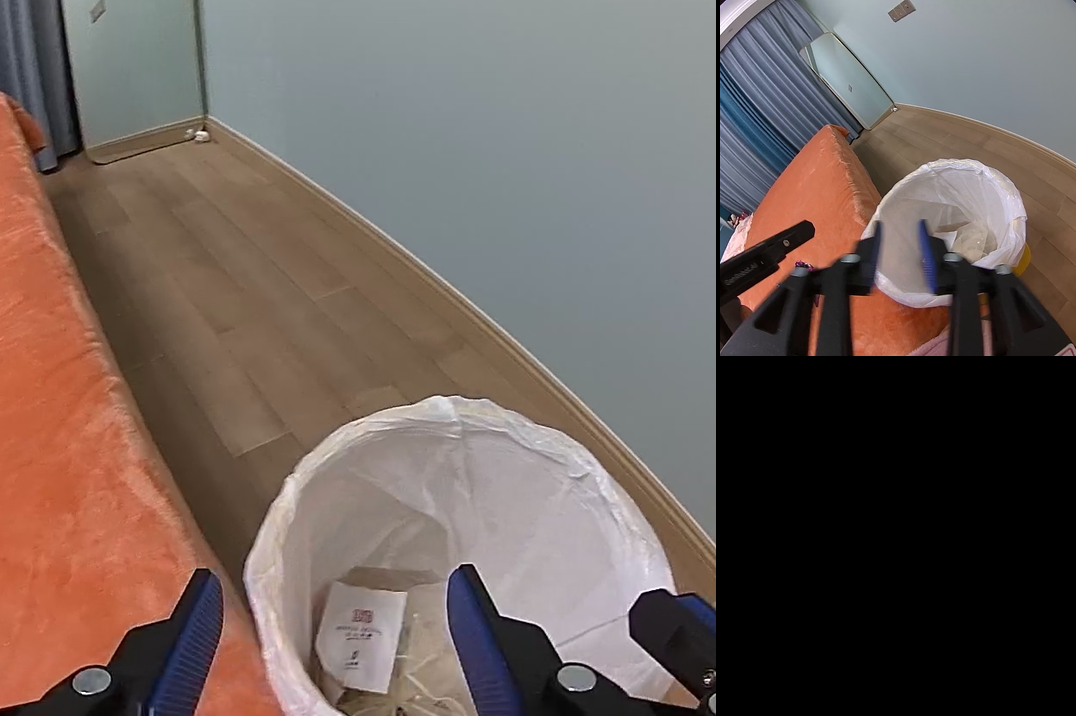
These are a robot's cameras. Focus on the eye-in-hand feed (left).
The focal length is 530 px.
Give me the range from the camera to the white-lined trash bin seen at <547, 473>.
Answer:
About 361 millimeters
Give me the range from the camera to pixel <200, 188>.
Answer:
About 1612 millimeters
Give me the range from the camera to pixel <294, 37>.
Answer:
About 1315 millimeters
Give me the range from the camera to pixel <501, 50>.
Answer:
About 854 millimeters
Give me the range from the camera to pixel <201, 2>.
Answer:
About 1617 millimeters
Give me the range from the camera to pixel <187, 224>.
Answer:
About 1444 millimeters
